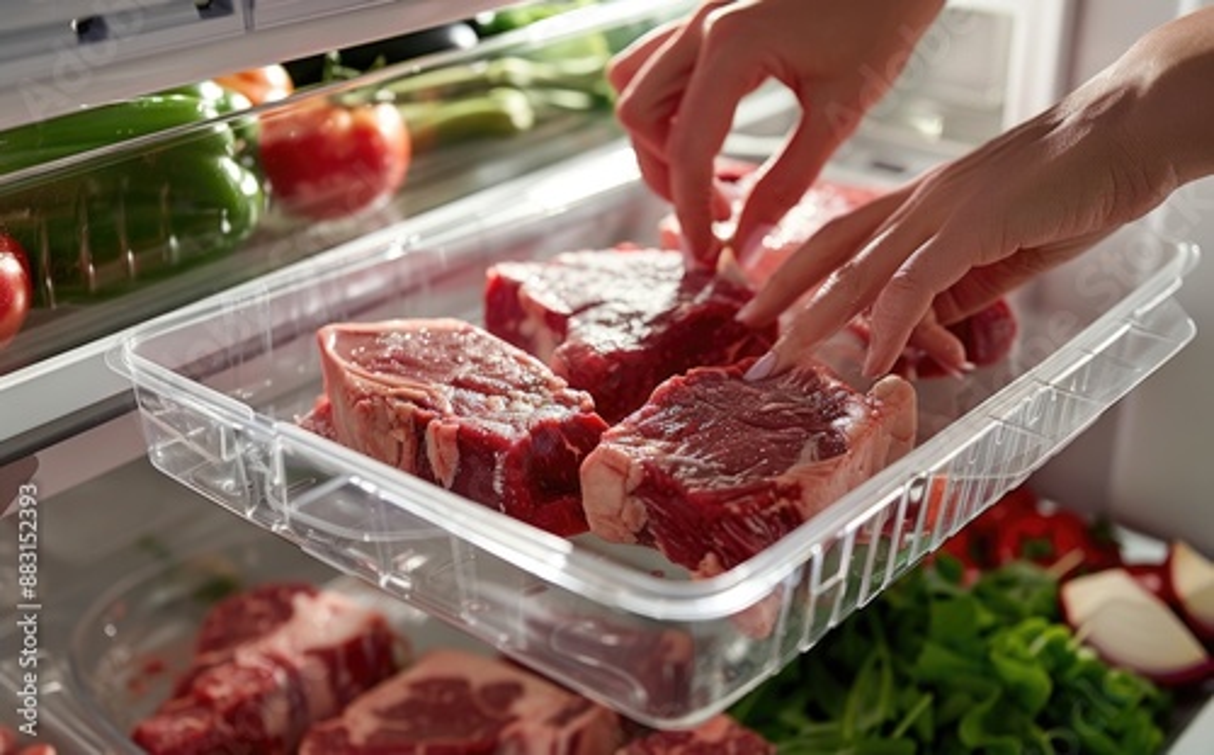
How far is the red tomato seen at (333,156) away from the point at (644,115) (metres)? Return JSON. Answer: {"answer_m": 0.146}
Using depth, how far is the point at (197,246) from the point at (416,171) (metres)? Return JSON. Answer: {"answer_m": 0.172}
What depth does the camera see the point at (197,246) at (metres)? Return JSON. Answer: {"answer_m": 0.981}
